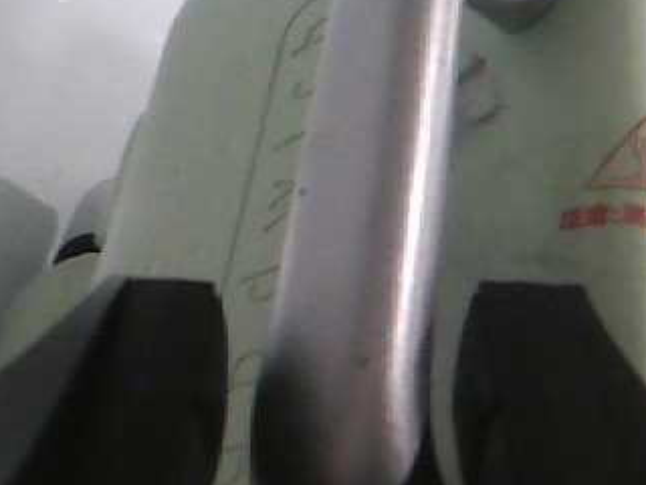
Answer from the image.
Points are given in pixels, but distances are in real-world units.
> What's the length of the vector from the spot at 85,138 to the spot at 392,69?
approx. 27 centimeters
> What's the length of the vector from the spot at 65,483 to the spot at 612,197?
approx. 9 centimeters
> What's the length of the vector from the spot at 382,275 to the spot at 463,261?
approx. 4 centimeters
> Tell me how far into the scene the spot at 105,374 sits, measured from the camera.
approx. 10 centimeters
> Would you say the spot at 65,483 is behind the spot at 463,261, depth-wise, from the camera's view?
no
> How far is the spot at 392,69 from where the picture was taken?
approx. 12 centimeters
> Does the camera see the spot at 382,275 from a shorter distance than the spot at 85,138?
yes
